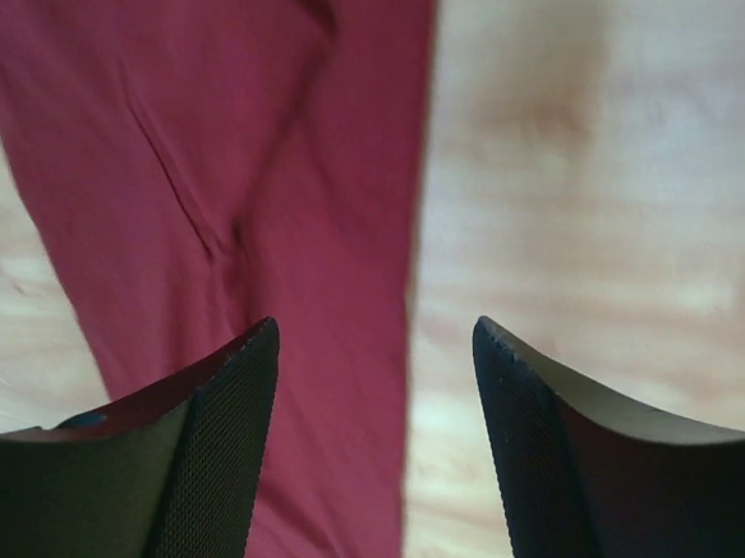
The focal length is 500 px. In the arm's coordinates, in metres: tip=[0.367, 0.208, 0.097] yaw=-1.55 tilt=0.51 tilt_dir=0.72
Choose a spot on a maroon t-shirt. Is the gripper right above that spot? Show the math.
Maroon t-shirt: at (234, 148)
Going straight down, the gripper lands at: (438, 229)
Error right in the picture ≈ -0.093 m
Error up in the picture ≈ 0.029 m
Picture right, in the arm's axes = (cos(yaw), sin(yaw)) = (cos(-1.55), sin(-1.55)) = (0.021, -1.000)
Picture up, in the arm's axes = (-sin(yaw), cos(yaw)) = (1.000, 0.021)
Move = error right · picture right + error up · picture up = -0.093 · (0.021, -1.000) + 0.029 · (1.000, 0.021) = (0.027, 0.094) m
New position = tip + move = (0.367, 0.208) + (0.027, 0.094) = (0.394, 0.302) m
Distance to move = √(0.027² + 0.094²) = 0.098 m
Lined up (within 0.02 m)? 0.098 ≥ 0.02, so no
